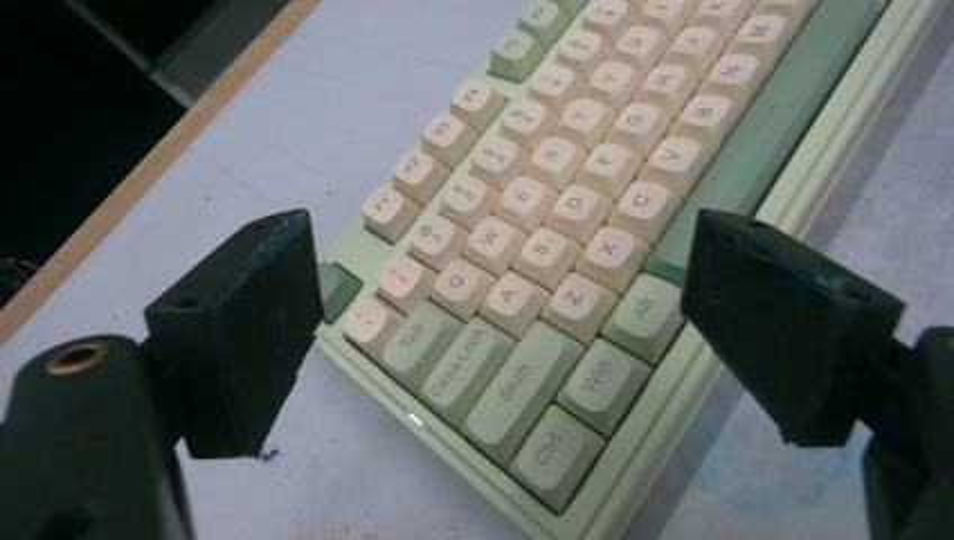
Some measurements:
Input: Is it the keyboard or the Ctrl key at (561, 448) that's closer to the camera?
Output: The Ctrl key
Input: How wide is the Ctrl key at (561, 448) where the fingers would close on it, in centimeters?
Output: 1.8 cm
